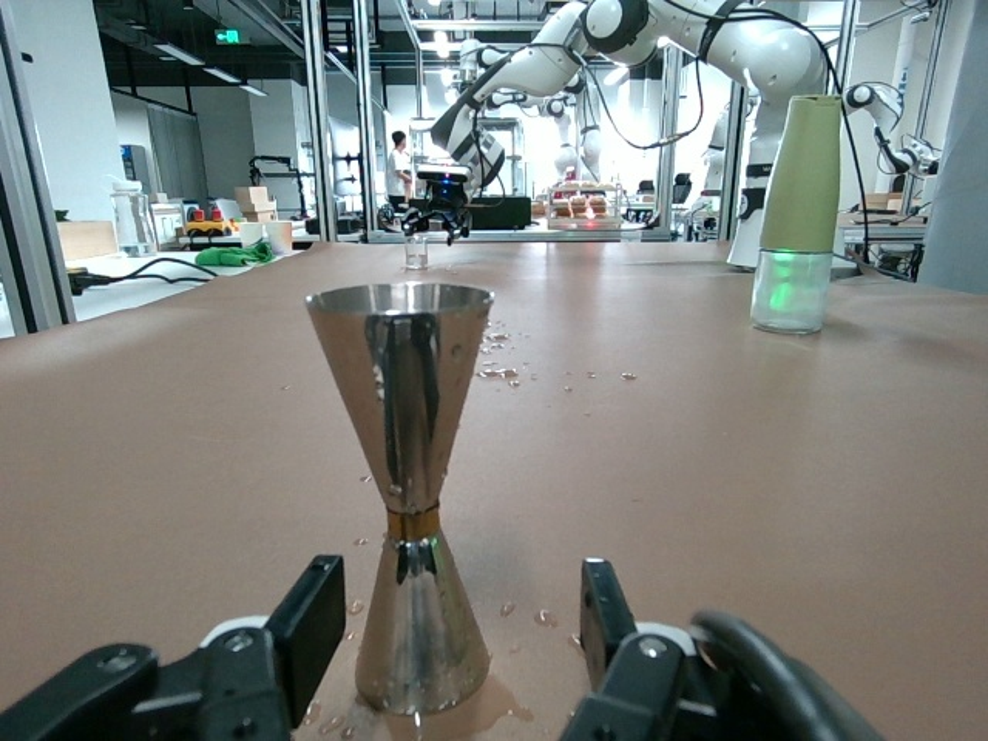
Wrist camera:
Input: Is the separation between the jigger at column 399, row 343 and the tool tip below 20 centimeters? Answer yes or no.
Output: Yes
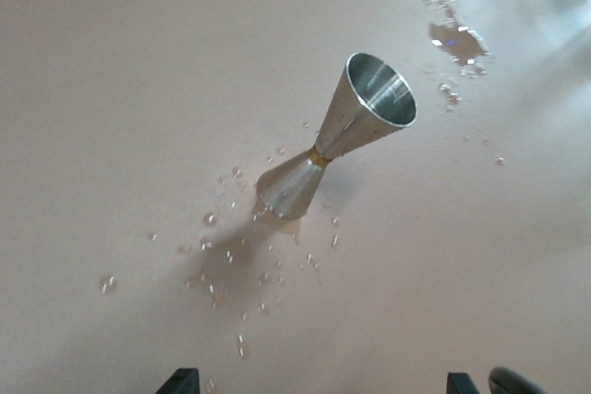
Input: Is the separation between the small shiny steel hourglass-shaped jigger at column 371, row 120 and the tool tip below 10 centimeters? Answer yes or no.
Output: No
